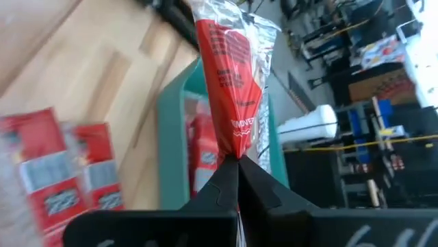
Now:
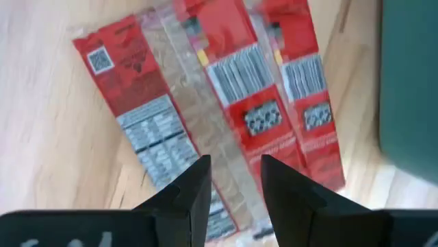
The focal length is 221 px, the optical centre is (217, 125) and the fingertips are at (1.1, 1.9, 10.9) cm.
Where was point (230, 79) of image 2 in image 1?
[37, 173]
